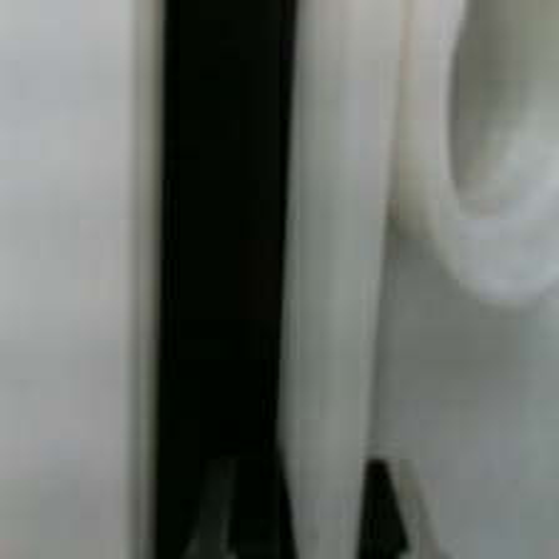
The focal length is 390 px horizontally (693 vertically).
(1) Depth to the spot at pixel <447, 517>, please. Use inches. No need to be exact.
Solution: approximately 4 in
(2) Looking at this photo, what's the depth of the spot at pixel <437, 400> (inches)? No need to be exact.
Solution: approximately 4 in
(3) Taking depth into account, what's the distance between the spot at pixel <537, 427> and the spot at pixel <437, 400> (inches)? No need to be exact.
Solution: approximately 1 in
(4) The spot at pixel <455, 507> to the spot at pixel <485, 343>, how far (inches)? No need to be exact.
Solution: approximately 1 in
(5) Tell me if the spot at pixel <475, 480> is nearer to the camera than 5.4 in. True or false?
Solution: true
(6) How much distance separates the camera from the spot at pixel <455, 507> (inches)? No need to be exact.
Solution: approximately 4 in
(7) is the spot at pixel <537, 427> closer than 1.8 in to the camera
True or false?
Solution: false
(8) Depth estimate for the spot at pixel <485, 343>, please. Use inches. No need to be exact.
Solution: approximately 4 in
